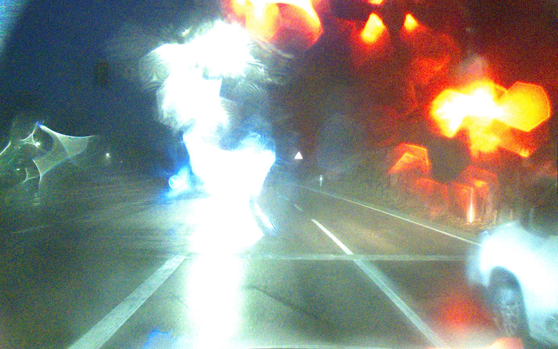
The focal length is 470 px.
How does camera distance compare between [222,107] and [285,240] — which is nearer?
[285,240]

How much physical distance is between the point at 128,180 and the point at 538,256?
2154cm

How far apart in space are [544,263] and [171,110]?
21585mm

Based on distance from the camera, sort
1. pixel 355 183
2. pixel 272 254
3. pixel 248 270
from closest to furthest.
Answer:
pixel 248 270 → pixel 272 254 → pixel 355 183

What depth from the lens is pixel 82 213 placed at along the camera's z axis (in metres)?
16.0

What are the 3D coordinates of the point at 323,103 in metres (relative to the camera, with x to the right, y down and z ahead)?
(5.28, -8.69, 62.41)

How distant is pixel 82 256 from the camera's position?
8.25m

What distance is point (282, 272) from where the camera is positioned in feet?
24.2

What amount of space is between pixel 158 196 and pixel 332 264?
17245 mm

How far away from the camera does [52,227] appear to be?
1193 cm

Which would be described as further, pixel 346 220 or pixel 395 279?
pixel 346 220

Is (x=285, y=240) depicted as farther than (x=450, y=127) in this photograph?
No

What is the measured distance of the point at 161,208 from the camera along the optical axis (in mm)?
23494

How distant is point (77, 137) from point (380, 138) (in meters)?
27.6

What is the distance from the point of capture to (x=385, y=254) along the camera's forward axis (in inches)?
342

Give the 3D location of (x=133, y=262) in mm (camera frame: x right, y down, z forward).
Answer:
(-2444, 1410, 7640)

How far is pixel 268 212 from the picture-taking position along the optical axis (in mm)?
16844

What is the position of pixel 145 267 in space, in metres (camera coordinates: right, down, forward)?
(-2.16, 1.43, 7.35)

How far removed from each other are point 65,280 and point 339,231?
268 inches

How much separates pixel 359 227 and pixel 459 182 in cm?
411

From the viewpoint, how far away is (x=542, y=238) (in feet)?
12.6

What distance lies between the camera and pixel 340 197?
85.8ft

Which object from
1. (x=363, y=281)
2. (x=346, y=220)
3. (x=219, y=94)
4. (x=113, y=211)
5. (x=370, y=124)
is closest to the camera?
(x=363, y=281)
